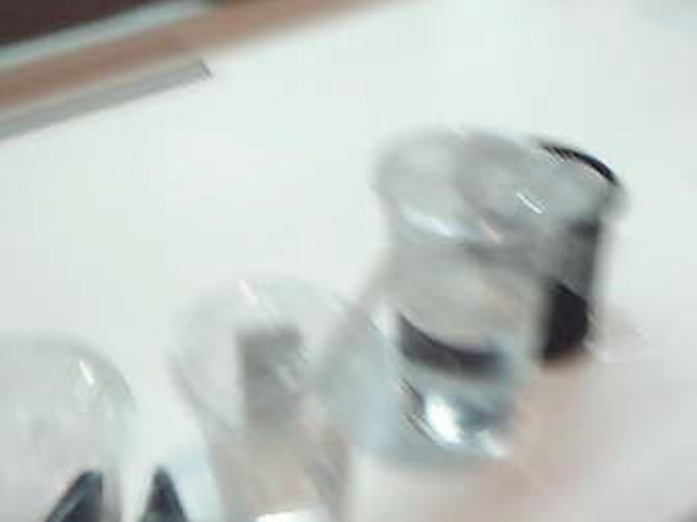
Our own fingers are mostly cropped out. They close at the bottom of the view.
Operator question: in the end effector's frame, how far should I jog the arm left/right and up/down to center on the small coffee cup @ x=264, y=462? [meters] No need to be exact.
right: 0.03 m / down: 0.23 m

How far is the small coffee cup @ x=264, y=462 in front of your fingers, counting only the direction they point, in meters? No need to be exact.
0.21 m

